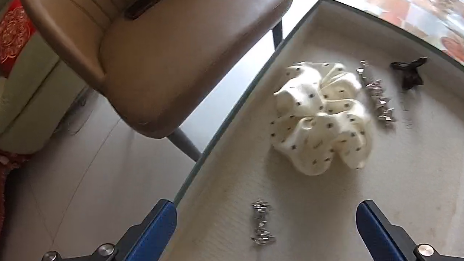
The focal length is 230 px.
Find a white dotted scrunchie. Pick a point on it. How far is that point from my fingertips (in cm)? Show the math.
Where the fingertips would meet: at (265, 196), depth ~ 13.1 cm
White dotted scrunchie: at (320, 122), depth ~ 12.7 cm
Forward = object depth - fingertip depth = 12.7 - 13.1 = -0.4 cm
Right of the fingertips ~ 3.1 cm
Down from the fingertips ~ -4.3 cm
Distance = sqrt(forward**2 + right**2 + down**2) = sqrt((-0.4)**2 + 3.1**2 + (-4.3)**2) = 5.3 cm
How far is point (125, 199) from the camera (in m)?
0.737
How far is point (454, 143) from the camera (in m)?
0.164
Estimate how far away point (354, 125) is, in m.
0.140
